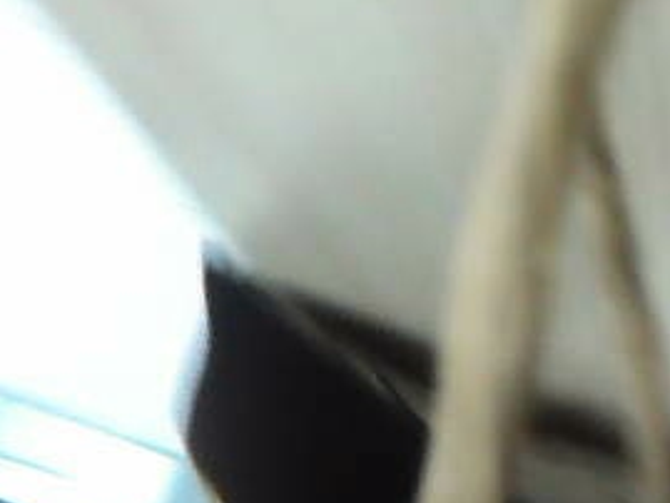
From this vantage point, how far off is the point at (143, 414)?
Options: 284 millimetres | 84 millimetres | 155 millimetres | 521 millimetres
284 millimetres

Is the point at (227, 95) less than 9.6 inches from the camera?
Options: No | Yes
Yes

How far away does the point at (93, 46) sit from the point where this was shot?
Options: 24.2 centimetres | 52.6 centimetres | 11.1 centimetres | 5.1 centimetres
11.1 centimetres

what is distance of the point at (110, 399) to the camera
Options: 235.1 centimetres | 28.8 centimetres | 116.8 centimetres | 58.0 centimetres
28.8 centimetres

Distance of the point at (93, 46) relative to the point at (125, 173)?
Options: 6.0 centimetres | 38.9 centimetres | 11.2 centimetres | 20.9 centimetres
20.9 centimetres

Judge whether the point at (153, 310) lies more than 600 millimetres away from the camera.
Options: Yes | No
No

